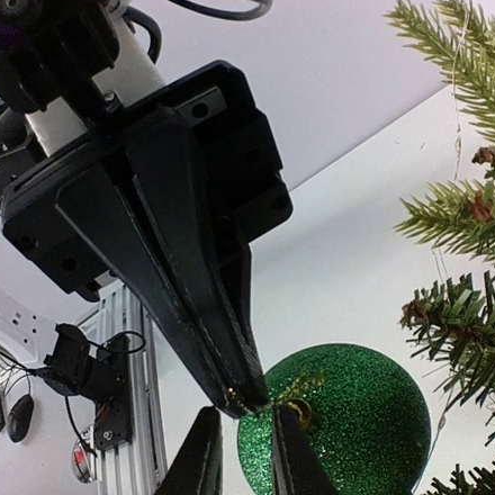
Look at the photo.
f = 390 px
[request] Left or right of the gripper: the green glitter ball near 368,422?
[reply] right
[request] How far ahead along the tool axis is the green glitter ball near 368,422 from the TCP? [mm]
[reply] 6
